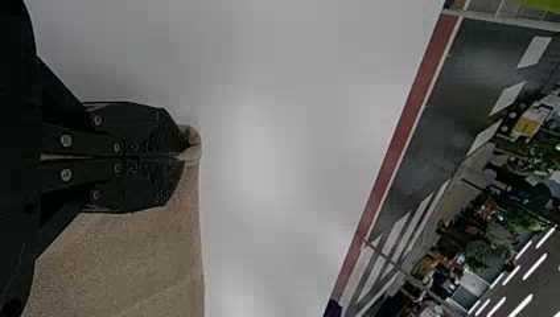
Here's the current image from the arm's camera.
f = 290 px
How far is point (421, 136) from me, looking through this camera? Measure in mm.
3256
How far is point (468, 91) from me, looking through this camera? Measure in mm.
3637
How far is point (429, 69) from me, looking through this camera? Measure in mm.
2521
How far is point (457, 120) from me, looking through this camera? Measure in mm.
3953
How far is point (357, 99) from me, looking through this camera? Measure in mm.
381
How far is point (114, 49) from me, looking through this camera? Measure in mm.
170
